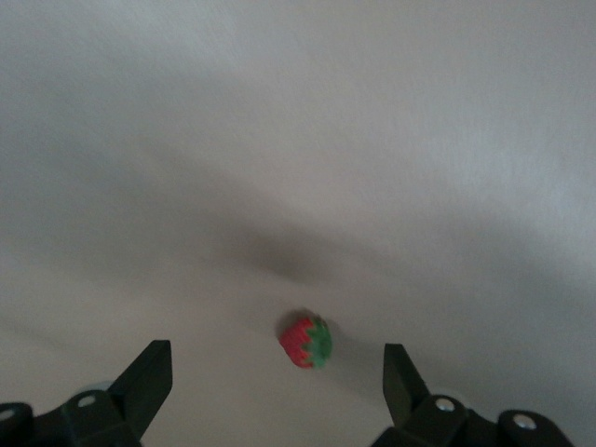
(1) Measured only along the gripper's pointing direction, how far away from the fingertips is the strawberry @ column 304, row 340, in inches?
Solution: 2.6 in
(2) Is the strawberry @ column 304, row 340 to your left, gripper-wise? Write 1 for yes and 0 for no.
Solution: 0
